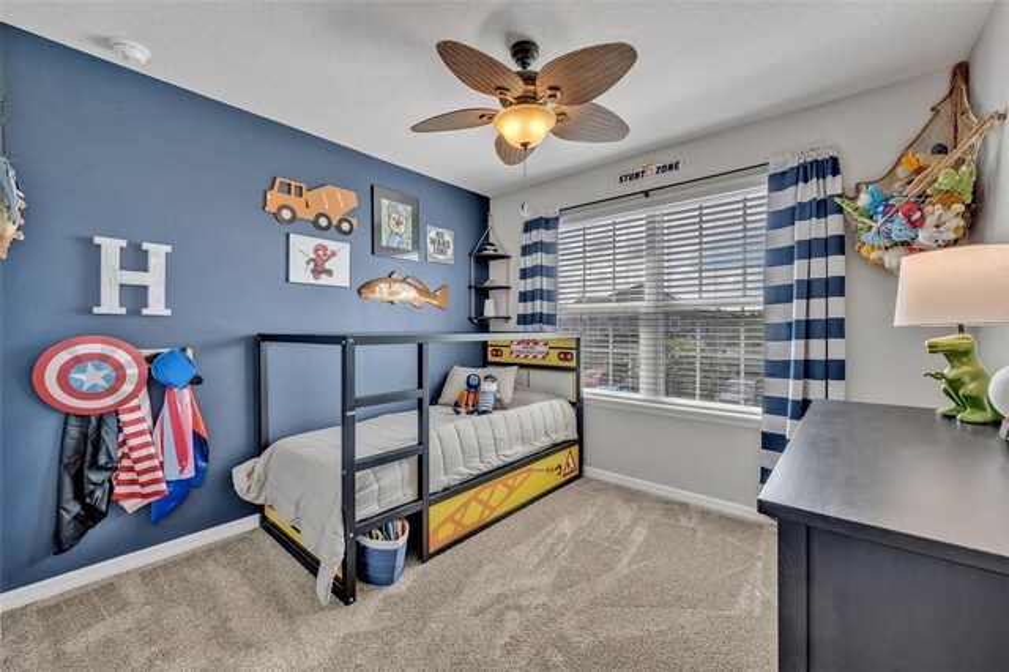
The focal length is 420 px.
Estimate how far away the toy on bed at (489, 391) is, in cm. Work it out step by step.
Edge pixels: (490, 373), (486, 414)
Physical span ≈ 27.5 cm
Apparent span = √((490 - 486)² + (414 - 373)²) = 41 px
Depth = focal length · physical span / apparent span = 420 · 27.5 / 41 = 281.7 cm
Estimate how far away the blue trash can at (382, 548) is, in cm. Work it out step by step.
Edge pixels: (388, 522), (388, 586)
Physical span ≈ 28.4 cm
Apparent span = 586 - 522 = 64 px
Depth = focal length · physical span / apparent span = 420 · 28.4 / 64 = 186.4 cm
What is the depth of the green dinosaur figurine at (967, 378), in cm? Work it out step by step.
Edge pixels: (947, 335), (971, 424)
Physical span ≈ 27.6 cm
Apparent span = √((971 - 947)² + (424 - 335)²) = 92 px
Depth = focal length · physical span / apparent span = 420 · 27.6 / 92 = 126.0 cm
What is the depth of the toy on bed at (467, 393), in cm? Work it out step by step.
Edge pixels: (470, 373), (465, 413)
Physical span ≈ 28.4 cm
Apparent span = √((470 - 465)² + (413 - 373)²) = 40 px
Depth = focal length · physical span / apparent span = 420 · 28.4 / 40 = 298.2 cm
